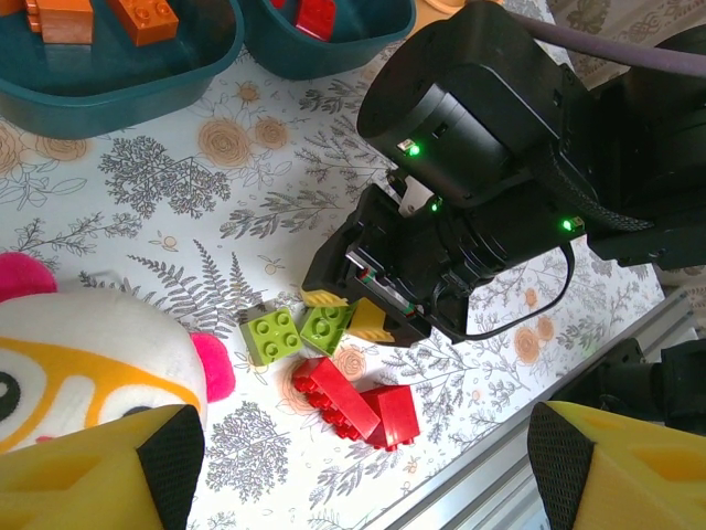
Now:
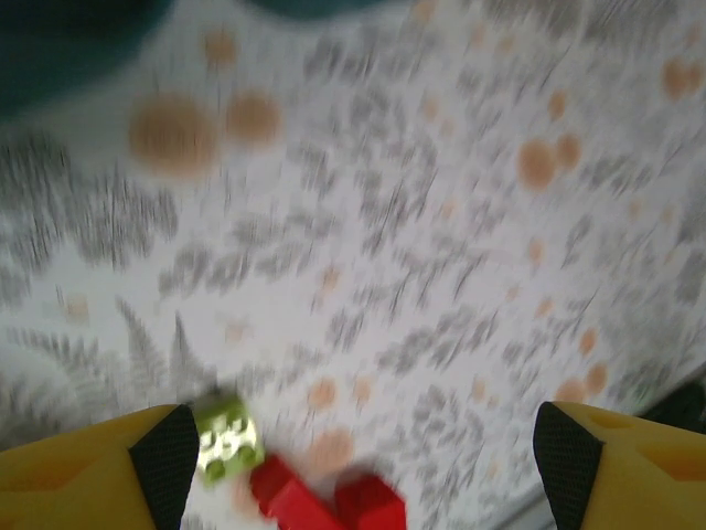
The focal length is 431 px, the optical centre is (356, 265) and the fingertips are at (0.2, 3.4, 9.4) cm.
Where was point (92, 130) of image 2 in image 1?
[176, 135]
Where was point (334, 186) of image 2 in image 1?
[327, 175]
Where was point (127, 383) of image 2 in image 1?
[203, 298]
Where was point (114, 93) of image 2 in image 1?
[188, 114]
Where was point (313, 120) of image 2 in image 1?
[309, 137]
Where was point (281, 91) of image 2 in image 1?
[287, 119]
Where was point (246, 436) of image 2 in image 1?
[289, 329]
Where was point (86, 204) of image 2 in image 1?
[174, 179]
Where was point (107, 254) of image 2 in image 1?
[187, 211]
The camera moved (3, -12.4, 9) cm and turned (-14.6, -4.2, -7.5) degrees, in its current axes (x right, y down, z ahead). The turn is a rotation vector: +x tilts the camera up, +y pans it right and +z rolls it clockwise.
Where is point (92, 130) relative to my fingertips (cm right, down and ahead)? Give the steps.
Match in image 1: (176, 135)
Lens distortion: small
Corrected for the turn = (176, 135) rotated by (14.6, 4.2, 7.5) degrees = (220, -16)
Parallax in y = -16 − 130 = -146 px
Pixels from centre = -16 − 265 = -281 px
Depth = (focal length × move down − pixels from centre × move ahead) / parallax = (431 × (-12.4) − (-281) × 9) / (-146) = (-5344.4 − (-2529)) / (-146) = -2815.4 / (-146) = 19.3 cm
Right of the camera ≈ -12.0 cm
Down from the camera ≈ -6.1 cm
Offset = (right, down, depth) − fingertips = (-12.0, -6.1, 19.3) − (0.2, 3.4, 9.4) = (-12.2, -9.5, 9.9) cm
Between the fingers? no
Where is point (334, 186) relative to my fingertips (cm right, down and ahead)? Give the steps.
Match in image 1: (327, 175)
Lens distortion: small
Corrected for the turn = (327, 175) rotated by (14.6, 4.2, 7.5) degrees = (378, 50)
Parallax in y = 50 − 186 = -136 px
Pixels from centre = 50 − 265 = -215 px
Depth = (focal length × move down − pixels from centre × move ahead) / parallax = (431 × (-12.4) − (-215) × 9) / (-136) = (-5344.4 − (-1935)) / (-136) = -3409.4 / (-136) = 25.1 cm
Right of the camera = (x − centre x) × depth / focal length = (334 − 356) × 25.1 / 431 = -1.3 cm
Down from the camera = (y − centre y) × depth / focal length = (186 − 265) × 25.1 / 431 = -4.6 cm
Offset = (right, down, depth) − fingertips = (-1.3, -4.6, 25.1) − (0.2, 3.4, 9.4) = (-1.5, -8.0, 15.7) cm
Between the fingers? no
